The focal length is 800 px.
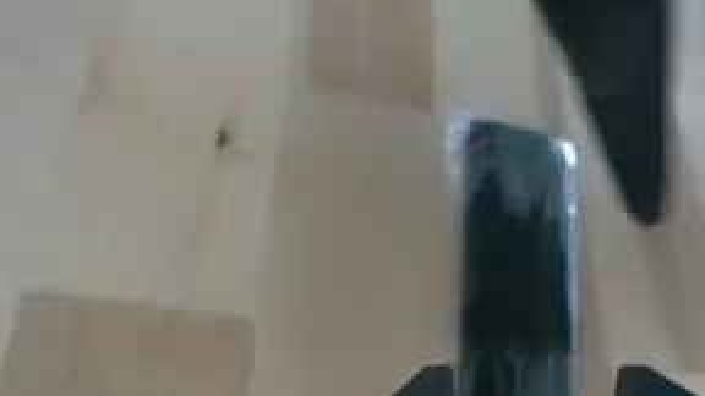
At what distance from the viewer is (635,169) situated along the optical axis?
17.1 cm

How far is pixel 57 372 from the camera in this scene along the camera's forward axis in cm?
16.2

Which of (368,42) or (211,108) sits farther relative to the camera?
(368,42)

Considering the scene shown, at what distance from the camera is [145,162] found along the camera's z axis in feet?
0.65

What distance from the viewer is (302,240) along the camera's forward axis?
194 mm

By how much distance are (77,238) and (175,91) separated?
5.0cm

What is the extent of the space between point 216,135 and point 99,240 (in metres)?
0.04

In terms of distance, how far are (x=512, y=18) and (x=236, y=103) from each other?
106 mm

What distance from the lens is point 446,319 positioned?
0.620 feet

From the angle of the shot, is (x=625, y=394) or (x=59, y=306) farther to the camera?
(x=59, y=306)

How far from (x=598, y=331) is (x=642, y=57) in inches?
2.93

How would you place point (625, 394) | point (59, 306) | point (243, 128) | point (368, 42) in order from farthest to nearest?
point (368, 42), point (243, 128), point (59, 306), point (625, 394)

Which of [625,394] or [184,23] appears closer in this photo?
[625,394]

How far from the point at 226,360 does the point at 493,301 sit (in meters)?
0.07

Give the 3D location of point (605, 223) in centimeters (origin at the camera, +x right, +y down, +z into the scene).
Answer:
(7.3, 0.7, 22.1)

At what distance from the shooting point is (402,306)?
7.42 inches

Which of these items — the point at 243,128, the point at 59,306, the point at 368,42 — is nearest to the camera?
the point at 59,306

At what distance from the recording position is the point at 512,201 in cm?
21.6

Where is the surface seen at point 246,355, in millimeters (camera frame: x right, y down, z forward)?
(-22, 34, 173)

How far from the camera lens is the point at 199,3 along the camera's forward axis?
0.765 feet

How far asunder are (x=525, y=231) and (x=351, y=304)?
55 millimetres

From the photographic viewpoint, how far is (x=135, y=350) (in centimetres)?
16.8

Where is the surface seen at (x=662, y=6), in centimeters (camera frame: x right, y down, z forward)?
(6.2, -3.9, 15.5)
